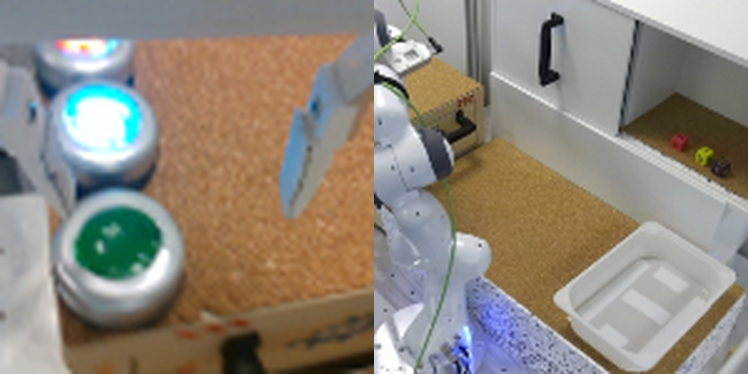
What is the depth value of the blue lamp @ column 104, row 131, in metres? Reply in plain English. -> The blue lamp @ column 104, row 131 has a depth from the camera of 0.26 m.
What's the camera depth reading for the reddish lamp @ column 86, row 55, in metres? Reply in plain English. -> Judging by eye, the reddish lamp @ column 86, row 55 is 0.30 m from the camera.
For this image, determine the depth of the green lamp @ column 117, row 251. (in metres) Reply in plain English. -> The green lamp @ column 117, row 251 is at a depth of 0.22 m.
